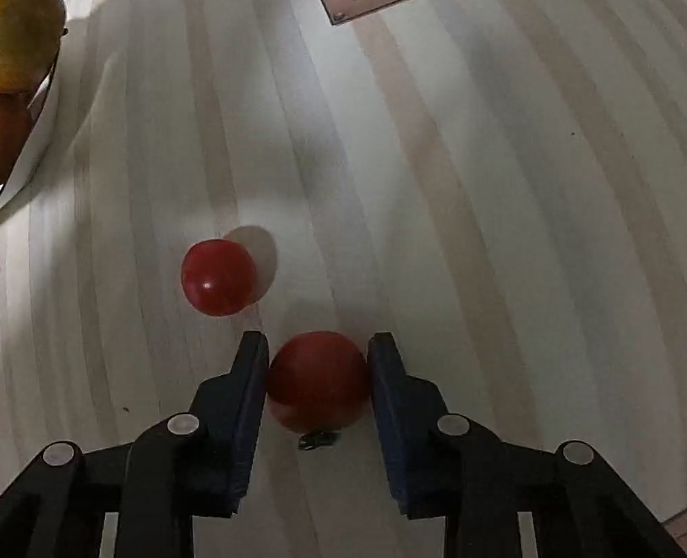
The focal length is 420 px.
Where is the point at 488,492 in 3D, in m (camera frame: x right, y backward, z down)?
(0.025, -0.063, 0.037)

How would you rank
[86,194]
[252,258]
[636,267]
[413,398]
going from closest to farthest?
[413,398] < [636,267] < [252,258] < [86,194]

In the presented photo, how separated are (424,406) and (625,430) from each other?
7.8 cm

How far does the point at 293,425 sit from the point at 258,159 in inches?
3.84

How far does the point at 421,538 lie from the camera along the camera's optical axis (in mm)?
119

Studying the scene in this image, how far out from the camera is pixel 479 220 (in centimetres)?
13.0

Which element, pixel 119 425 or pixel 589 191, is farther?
pixel 119 425

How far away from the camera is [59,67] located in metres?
0.208

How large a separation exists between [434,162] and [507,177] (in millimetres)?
25

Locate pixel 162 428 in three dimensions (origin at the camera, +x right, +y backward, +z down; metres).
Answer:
(-0.036, -0.076, 0.031)

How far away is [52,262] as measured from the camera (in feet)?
0.584

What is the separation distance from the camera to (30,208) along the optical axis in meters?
0.191

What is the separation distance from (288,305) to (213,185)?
0.058m

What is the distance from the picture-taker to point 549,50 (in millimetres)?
129

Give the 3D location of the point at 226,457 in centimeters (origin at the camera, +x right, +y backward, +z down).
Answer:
(-2.2, -7.5, 3.5)

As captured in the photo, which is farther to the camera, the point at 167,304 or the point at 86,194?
the point at 86,194

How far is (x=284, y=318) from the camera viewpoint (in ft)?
0.466

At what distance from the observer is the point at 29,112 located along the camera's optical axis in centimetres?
16.8

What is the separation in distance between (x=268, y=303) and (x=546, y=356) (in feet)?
0.306

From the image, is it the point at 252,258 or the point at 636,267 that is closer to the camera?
the point at 636,267

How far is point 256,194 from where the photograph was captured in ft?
0.497

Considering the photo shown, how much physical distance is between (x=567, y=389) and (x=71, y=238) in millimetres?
218

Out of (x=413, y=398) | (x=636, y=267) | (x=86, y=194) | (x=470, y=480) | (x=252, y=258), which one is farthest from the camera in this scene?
(x=86, y=194)
